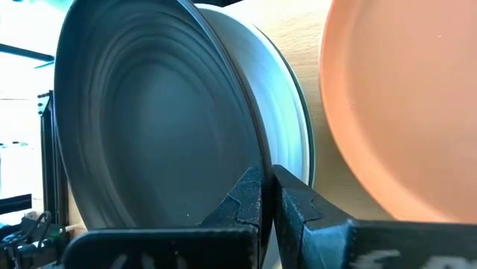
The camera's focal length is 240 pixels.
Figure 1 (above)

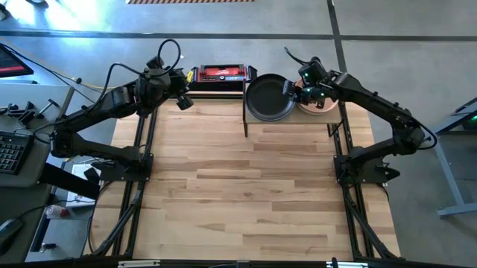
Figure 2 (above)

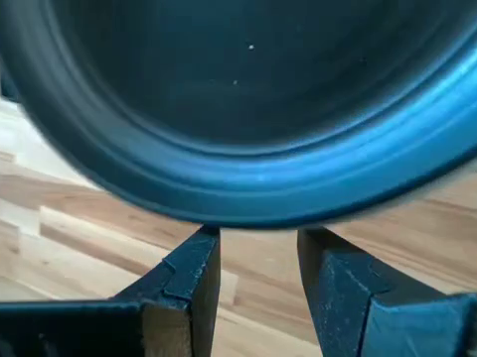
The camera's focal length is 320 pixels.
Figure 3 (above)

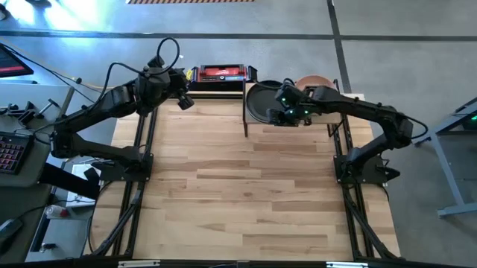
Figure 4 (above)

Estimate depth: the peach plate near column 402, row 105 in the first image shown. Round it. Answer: The camera is 13 cm from the peach plate near column 402, row 105 in the first image shown.
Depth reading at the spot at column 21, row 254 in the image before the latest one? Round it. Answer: Roughly 44 cm.
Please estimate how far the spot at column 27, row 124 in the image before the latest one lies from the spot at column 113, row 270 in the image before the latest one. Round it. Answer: About 21 cm apart.
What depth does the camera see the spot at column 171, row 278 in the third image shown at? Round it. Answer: It's roughly 6 cm from the lens.
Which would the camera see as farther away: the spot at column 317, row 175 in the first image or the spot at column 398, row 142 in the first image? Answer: the spot at column 317, row 175 in the first image
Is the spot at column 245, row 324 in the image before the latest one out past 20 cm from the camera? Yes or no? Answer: Yes.
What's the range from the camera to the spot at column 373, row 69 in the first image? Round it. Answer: I'd estimate 13 cm.
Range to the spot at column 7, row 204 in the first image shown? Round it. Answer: 106 cm or so.
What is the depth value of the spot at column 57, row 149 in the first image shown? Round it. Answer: Estimated at 58 cm.
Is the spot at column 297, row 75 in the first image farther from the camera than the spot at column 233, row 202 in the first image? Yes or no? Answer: Yes.
